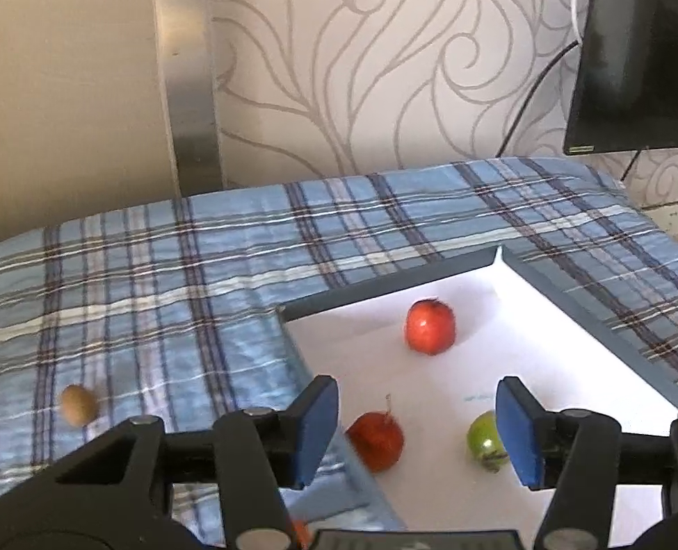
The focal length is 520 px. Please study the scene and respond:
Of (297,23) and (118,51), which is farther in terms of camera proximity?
(297,23)

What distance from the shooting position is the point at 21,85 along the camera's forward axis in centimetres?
43.6

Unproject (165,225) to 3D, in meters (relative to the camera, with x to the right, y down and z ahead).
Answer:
(-0.153, -0.043, 0.439)

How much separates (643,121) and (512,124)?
207mm

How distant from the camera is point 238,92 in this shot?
56.5cm

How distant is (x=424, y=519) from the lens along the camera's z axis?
233 mm

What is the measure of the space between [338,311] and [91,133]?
351mm

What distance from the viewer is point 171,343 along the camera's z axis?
0.346 metres

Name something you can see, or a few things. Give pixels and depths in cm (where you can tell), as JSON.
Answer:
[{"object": "green fruit", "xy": [487, 443]}, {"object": "brown fruit", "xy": [79, 405], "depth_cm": 28.3}, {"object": "small red fruit", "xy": [376, 441], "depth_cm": 24.7}]

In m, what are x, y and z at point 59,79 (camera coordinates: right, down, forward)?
(-0.292, -0.193, 0.448)

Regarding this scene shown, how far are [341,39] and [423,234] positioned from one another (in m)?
0.270

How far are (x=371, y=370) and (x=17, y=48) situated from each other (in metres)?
0.460

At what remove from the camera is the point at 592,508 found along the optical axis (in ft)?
0.208

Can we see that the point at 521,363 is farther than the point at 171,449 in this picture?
Yes

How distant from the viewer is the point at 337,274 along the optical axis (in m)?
0.410

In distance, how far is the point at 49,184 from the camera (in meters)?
0.504

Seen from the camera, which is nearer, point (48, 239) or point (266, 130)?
point (48, 239)

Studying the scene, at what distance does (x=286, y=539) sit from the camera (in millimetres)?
64
